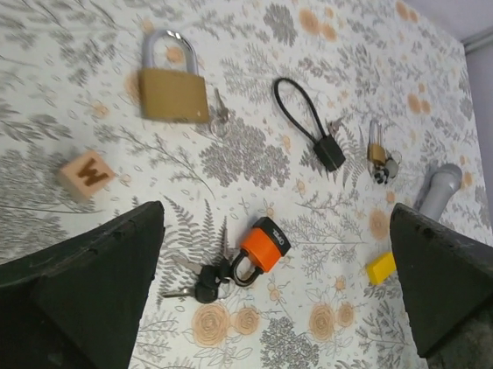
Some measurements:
- The long-shackled brass padlock at <172, 88> sits on which side of the fingers, left or right?
= left
- Figure out the distance from the fingertips to the small wooden block at <85, 176>. In inches, please. Leave out the unit.
= 8.2
- Approach-axis distance from fingertips to the long-shackled brass padlock at <172, 88>, please. In inches, please. Leave out the unit.
= 8.4
